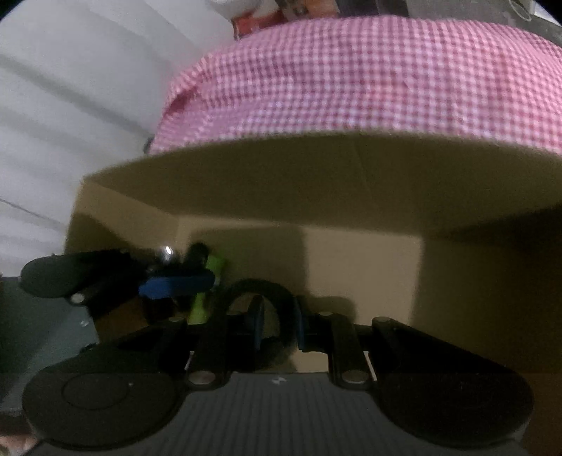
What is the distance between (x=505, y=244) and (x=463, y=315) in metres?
0.052

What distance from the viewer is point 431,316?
14.0 cm

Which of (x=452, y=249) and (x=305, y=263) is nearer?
(x=452, y=249)

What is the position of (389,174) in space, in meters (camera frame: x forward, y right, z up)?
(0.088, 0.041, 0.024)

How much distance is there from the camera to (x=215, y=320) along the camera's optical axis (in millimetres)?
92

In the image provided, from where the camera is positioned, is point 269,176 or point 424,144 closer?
point 424,144

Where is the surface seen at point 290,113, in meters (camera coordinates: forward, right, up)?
(0.227, 0.011, 0.119)

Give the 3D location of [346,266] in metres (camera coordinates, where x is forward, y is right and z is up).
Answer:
(0.172, 0.045, -0.017)

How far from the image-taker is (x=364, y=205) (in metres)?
0.126

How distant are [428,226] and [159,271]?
16.8 centimetres

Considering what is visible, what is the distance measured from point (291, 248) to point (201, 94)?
0.219 m

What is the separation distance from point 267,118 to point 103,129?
1.003 meters

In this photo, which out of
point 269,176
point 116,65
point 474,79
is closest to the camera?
point 269,176

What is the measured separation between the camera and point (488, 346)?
0.117 m

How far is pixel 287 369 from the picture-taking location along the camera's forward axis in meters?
0.155

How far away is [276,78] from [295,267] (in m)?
0.185

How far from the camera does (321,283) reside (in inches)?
7.00

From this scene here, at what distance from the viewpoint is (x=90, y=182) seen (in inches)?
6.21

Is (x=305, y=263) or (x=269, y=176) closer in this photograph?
(x=269, y=176)

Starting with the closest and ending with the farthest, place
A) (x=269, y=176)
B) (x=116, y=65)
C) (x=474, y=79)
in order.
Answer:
(x=269, y=176) < (x=474, y=79) < (x=116, y=65)

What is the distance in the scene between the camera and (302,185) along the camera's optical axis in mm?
119

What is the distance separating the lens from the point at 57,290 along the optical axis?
0.105 metres

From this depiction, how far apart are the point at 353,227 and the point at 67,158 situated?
108.3 cm
